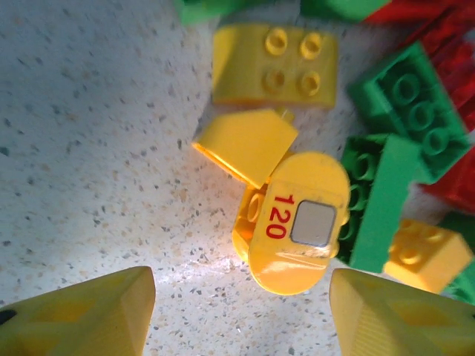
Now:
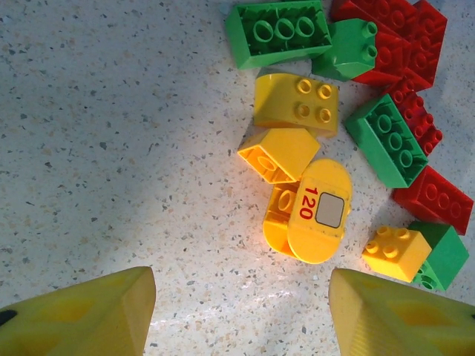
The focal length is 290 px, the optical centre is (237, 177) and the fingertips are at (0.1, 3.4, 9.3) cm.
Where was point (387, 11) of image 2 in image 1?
out of view
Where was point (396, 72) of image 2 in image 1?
[432, 3]
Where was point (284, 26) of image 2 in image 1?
out of view
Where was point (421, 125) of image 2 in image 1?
[466, 87]
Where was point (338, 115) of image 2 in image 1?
[336, 77]
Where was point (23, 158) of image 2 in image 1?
out of view
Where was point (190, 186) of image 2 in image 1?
[128, 193]
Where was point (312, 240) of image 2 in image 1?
[286, 266]
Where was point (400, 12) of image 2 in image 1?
out of view
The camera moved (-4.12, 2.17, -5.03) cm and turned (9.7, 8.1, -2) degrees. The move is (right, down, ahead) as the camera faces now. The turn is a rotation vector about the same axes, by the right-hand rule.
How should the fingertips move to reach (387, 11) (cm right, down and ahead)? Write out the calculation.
Match in image 1: out of view, so can't triangulate
Estimated depth ≈ 21.3 cm
Right of the camera ≈ 11.2 cm
Down from the camera ≈ -12.4 cm
From the fingertips = (right, down, depth) − fingertips = (11.2, -12.4, 21.3) − (0.1, 3.4, 9.3) = (11.1, -15.8, 12.0) cm
If I closed now, would that point be between the fingertips? no
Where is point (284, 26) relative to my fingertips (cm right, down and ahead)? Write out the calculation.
Match in image 1: out of view, so can't triangulate
Estimated depth ≈ 18.1 cm
Right of the camera ≈ 3.0 cm
Down from the camera ≈ -9.6 cm
From the fingertips = (right, down, depth) − fingertips = (3.0, -9.6, 18.1) − (0.1, 3.4, 9.3) = (2.9, -13.0, 8.8) cm
If I closed now, would that point be between the fingertips? no
